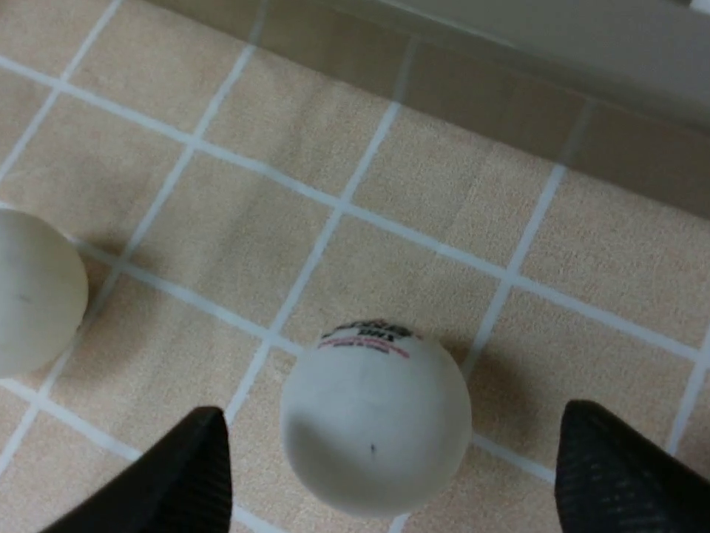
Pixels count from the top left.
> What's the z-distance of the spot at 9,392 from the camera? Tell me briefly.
17.2 centimetres.
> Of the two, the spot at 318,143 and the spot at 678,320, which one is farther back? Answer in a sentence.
That's the spot at 318,143.
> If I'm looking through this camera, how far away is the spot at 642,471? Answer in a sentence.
I'd say 8.9 centimetres.
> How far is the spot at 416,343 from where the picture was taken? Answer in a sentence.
I'd say 13.2 centimetres.
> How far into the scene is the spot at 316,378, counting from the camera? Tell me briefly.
Maybe 13.0 centimetres.
